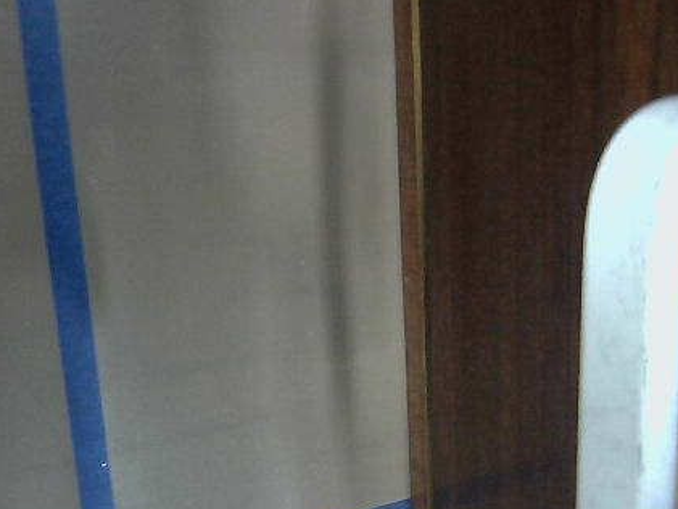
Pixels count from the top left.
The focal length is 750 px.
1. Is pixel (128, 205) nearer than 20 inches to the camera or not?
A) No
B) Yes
B
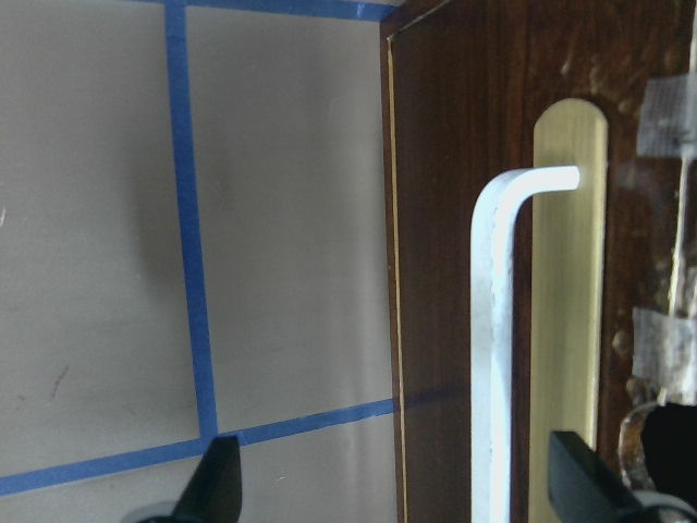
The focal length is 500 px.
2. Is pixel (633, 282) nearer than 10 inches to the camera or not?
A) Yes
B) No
A
